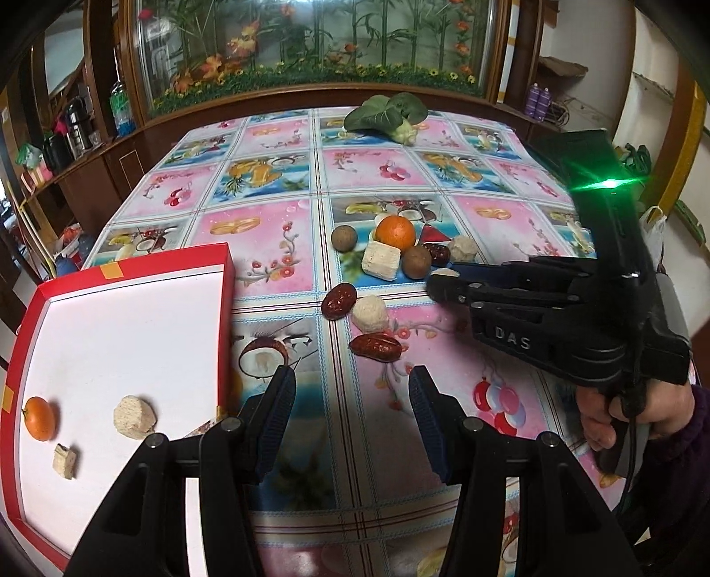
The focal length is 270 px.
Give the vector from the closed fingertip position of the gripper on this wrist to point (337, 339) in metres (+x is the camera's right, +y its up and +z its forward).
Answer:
(-0.010, 0.009, 0.049)

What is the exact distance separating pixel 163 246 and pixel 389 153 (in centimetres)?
33.3

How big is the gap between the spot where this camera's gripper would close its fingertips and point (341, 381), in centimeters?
3.5

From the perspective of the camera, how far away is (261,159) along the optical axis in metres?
0.354

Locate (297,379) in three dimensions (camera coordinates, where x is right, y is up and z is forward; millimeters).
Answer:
(-34, -48, 162)

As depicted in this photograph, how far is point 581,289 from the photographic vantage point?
109mm

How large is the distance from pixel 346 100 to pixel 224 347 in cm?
125.4

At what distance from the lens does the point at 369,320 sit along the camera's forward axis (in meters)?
0.174

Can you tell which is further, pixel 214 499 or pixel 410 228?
pixel 410 228

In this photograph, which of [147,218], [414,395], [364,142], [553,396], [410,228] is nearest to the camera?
[414,395]

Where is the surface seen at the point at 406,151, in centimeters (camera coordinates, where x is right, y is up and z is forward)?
(8.6, 23.5, 38.2)

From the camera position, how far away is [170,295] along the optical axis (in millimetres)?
188

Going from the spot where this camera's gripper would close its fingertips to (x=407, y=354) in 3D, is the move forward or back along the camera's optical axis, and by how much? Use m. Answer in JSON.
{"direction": "forward", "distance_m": 0.044}

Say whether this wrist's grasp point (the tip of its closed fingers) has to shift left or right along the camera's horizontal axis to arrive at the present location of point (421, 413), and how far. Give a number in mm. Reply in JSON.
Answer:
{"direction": "right", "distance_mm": 26}

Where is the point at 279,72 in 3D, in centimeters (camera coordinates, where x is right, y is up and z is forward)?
(-33.3, 104.5, 89.9)

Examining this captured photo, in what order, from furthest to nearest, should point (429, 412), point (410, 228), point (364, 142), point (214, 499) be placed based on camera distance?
point (364, 142) → point (410, 228) → point (429, 412) → point (214, 499)

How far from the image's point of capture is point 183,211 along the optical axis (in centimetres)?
27.3

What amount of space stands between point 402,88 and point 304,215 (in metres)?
1.182

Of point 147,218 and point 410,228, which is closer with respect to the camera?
point 410,228

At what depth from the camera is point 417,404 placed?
102 millimetres

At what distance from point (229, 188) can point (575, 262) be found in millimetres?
367

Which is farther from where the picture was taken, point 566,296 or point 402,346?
point 402,346

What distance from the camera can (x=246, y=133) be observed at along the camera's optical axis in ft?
1.395

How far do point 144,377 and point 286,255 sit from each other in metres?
0.152

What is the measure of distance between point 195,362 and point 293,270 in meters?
0.105

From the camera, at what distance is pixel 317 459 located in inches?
5.19

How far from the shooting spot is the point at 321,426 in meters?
0.144
